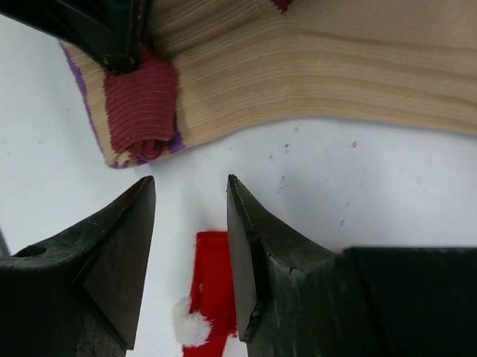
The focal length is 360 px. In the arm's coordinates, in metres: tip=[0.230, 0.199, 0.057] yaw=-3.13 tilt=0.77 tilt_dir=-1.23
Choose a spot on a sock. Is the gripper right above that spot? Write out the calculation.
Sock: pixel (338, 19)
Spot straight below the gripper: (222, 163)
Gap right in the picture ~ 0.056 m
Gap up in the picture ~ 0.070 m
Picture right, in the arm's axes = (cos(yaw), sin(yaw)) = (cos(-3.13), sin(-3.13)) = (-1.000, -0.012)
Picture up, in the arm's axes = (-sin(yaw), cos(yaw)) = (0.012, -1.000)
Move = gap right * picture right + gap up * picture up = 0.056 * (-1.000, -0.012) + 0.070 * (0.012, -1.000) = (-0.055, -0.071) m
Goal = tip + move = (0.230, 0.199) + (-0.055, -0.071) = (0.175, 0.128) m
Length of the move = sqrt((-0.055)**2 + (-0.071)**2) = 0.090 m
Lined up (within 0.02 m)? 0.090 >= 0.02, so no
